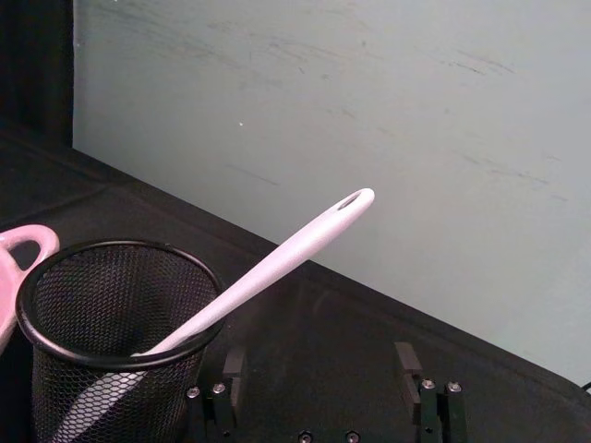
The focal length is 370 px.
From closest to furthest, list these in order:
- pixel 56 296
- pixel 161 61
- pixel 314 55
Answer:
pixel 56 296
pixel 314 55
pixel 161 61

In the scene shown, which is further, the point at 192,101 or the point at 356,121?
the point at 192,101

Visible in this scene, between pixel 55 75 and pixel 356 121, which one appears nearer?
pixel 356 121

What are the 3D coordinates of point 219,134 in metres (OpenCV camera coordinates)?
(-0.157, -0.183, 0.756)

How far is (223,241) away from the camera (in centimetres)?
41.3

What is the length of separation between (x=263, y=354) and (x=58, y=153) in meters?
0.38

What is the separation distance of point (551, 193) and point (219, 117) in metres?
0.63

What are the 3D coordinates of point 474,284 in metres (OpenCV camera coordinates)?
(0.351, 0.122, 0.708)

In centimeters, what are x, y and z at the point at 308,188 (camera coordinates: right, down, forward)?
(2.8, -6.8, 73.9)

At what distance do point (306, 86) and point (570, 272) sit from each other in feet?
1.92

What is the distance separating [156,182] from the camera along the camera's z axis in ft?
2.78

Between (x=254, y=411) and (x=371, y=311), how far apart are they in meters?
0.18

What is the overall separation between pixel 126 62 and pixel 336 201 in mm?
534

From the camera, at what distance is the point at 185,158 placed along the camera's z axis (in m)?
0.80

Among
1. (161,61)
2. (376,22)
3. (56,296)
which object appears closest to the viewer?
(56,296)

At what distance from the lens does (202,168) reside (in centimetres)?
79.8

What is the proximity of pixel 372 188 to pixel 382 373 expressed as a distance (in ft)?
1.41

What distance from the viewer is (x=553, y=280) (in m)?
0.66

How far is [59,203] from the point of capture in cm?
38.4

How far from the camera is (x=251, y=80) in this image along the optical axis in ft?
2.28

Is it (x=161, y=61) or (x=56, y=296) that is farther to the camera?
(x=161, y=61)

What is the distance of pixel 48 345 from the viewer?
131mm

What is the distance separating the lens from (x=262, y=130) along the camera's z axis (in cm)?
72.5
